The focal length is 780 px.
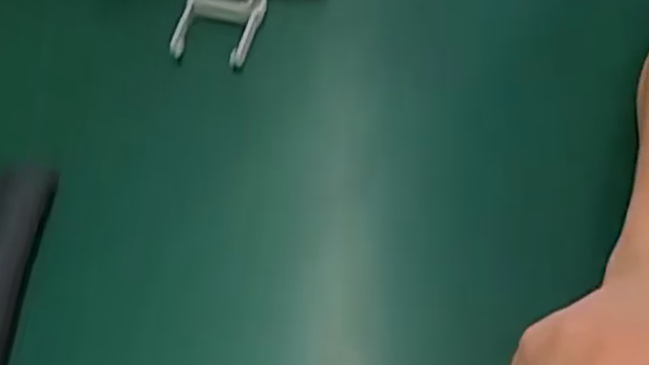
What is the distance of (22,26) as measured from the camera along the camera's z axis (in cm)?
47.7

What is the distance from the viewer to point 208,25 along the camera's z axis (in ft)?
1.384

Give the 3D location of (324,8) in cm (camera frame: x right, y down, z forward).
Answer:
(0.0, -9.9, 43.8)

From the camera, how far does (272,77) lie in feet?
1.523

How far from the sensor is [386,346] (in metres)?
0.612

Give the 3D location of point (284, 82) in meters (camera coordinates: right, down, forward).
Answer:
(-0.023, -0.060, 0.468)

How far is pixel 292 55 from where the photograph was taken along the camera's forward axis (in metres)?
0.453

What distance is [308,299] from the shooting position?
58.8cm

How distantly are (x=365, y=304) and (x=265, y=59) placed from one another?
22.4 centimetres

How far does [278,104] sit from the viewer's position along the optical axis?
1.580ft

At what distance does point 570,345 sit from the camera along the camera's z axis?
22.1 cm

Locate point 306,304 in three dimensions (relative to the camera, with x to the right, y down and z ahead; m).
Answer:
(-0.012, 0.089, 0.590)

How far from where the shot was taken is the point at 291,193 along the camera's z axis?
1.767 feet
